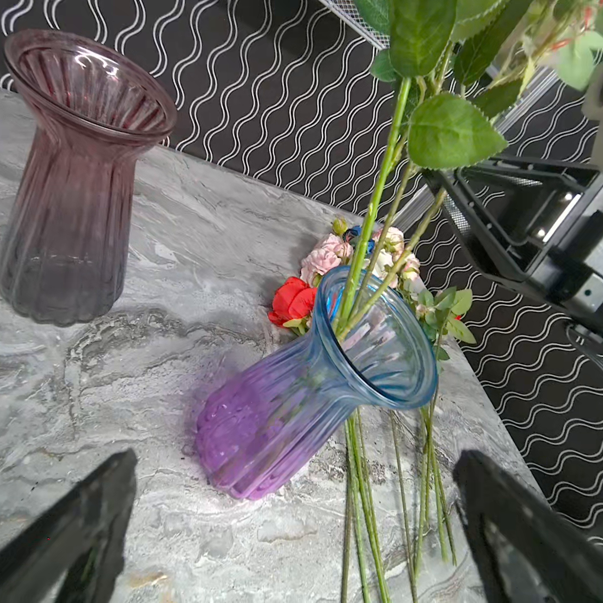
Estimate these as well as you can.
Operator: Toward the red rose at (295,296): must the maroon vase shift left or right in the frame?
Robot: right
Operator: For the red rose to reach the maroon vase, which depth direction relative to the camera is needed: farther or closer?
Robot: closer
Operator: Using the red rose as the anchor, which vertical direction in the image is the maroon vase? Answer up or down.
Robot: up
